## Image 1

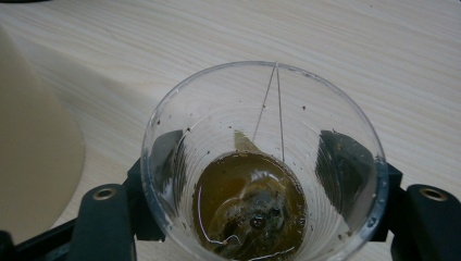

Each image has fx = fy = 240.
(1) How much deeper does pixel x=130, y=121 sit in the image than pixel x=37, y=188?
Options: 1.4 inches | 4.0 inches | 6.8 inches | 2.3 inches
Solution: 2.3 inches
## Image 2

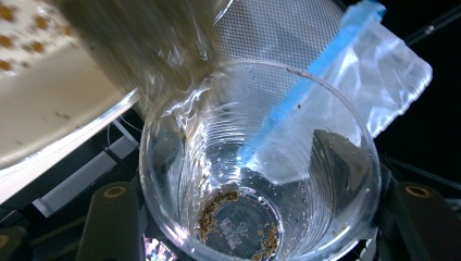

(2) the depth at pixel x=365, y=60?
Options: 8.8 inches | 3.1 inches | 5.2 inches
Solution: 8.8 inches
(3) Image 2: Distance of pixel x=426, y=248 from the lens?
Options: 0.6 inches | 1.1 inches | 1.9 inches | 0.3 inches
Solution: 1.9 inches
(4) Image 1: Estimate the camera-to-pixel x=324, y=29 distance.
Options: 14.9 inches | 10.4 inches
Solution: 10.4 inches
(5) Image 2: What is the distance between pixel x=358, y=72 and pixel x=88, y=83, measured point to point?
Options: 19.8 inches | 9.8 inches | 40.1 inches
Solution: 9.8 inches
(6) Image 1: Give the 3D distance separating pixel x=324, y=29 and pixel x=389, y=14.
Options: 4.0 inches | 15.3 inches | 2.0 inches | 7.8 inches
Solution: 4.0 inches
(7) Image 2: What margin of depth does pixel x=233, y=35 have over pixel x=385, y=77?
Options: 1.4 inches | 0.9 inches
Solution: 1.4 inches
